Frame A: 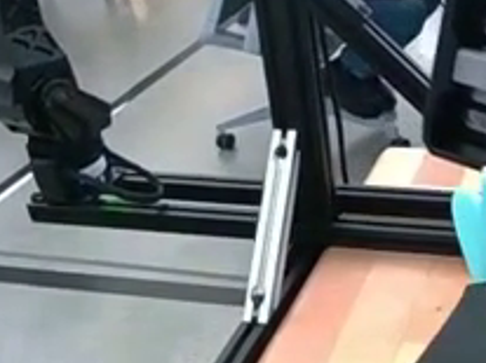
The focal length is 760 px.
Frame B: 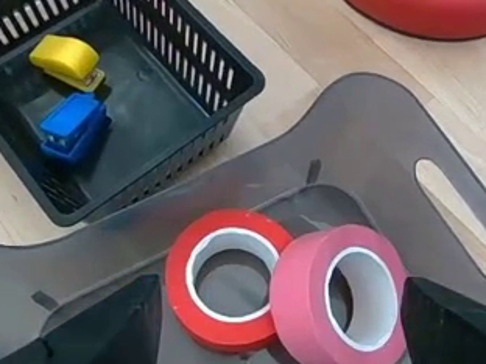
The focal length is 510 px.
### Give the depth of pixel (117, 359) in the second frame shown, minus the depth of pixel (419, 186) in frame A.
-2.1 feet.

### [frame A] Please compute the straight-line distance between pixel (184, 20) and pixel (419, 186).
11.9 feet.

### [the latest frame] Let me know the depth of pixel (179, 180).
0.9 feet.

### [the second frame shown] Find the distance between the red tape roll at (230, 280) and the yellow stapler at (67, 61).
0.5 feet.

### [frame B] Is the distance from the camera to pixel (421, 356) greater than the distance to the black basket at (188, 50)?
No.

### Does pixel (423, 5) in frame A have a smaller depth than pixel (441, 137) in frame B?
No.

